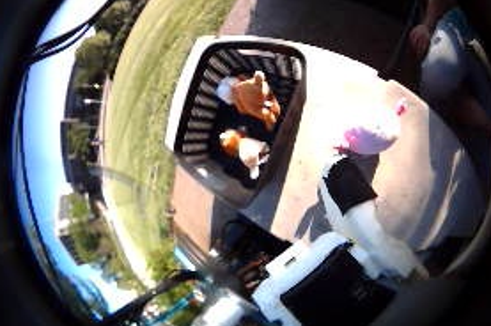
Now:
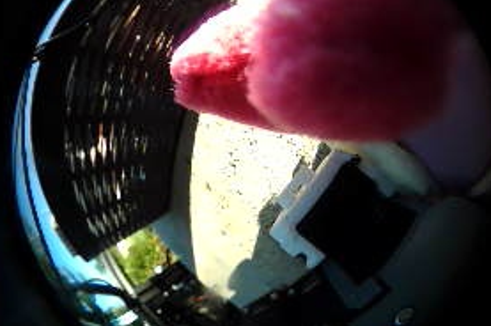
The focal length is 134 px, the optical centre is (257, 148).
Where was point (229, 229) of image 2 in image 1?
[308, 178]
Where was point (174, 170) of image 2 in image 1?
[280, 159]
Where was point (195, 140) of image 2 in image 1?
[296, 147]
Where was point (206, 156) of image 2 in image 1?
[301, 152]
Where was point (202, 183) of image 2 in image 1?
[298, 162]
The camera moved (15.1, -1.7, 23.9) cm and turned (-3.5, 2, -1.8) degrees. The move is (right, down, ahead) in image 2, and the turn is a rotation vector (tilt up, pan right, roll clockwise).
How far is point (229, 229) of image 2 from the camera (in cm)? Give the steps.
Same point in image 1: (308, 178)
Lens distortion: too large to triangulate
Estimated depth: about 11.9 cm
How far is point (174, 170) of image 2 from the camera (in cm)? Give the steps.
Same point in image 1: (280, 159)
Lens distortion: too large to triangulate
Estimated depth: about 14.3 cm
